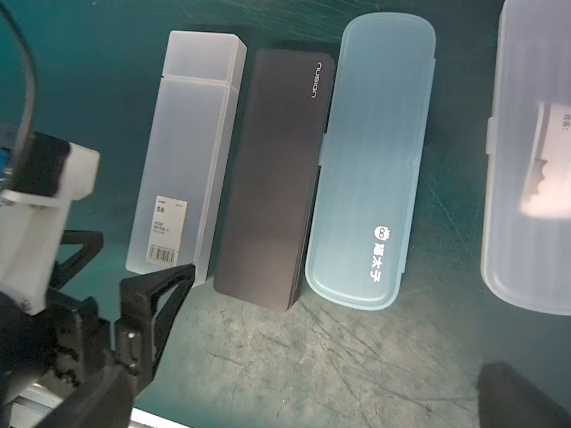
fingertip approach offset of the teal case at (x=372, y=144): 22 cm
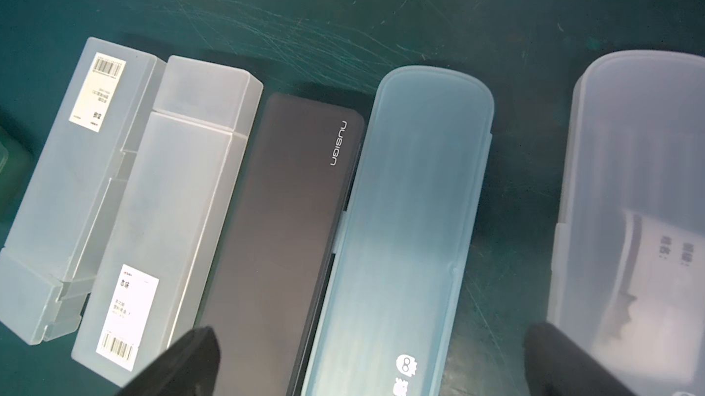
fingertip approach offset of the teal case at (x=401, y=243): 10 cm
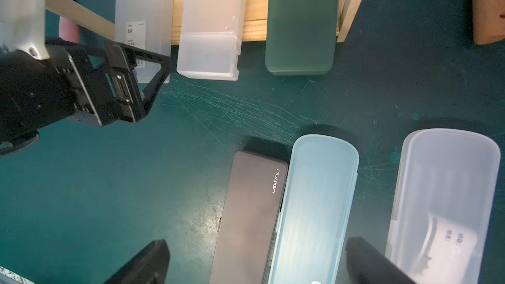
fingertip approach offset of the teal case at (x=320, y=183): 12 cm
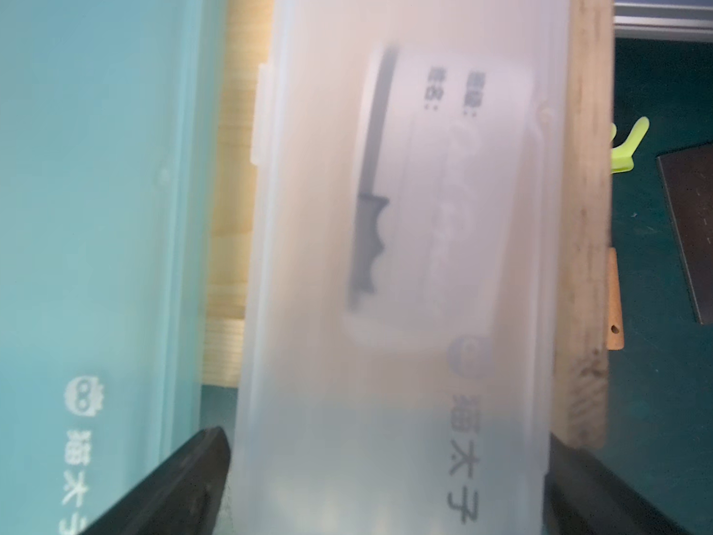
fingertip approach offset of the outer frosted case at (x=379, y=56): 3 cm
